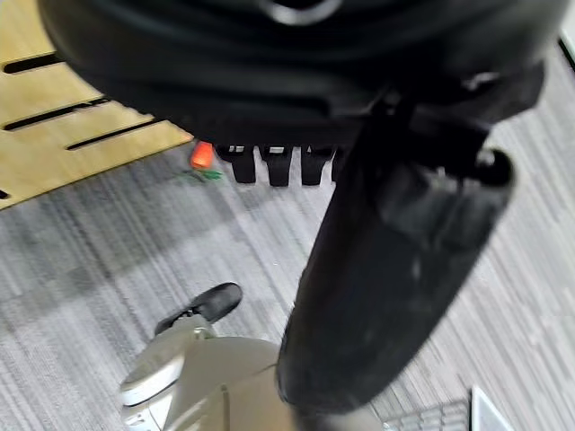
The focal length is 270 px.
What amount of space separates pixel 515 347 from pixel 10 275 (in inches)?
55.86

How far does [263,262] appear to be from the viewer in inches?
27.15

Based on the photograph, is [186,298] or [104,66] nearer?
[104,66]

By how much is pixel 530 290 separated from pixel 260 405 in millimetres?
1287

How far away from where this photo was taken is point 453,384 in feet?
2.695

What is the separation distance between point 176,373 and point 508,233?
1.248 meters

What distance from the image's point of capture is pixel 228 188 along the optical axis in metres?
0.694

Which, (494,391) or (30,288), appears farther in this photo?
(494,391)

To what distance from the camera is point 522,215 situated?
1.144 metres

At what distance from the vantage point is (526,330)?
0.994 meters

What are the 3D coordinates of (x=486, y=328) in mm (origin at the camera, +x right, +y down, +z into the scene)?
(617, 338, 921)

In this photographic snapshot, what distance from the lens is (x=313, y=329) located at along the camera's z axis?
0.220ft

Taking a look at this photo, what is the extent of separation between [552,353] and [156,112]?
1458 millimetres

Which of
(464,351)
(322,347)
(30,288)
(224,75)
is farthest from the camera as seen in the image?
(464,351)

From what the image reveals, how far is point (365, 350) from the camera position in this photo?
0.064 metres

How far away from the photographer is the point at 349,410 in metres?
0.081

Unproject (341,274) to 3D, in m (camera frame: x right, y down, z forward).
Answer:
(0.008, 0.010, 0.057)

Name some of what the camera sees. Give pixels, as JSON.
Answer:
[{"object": "carrot", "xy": [202, 155]}]
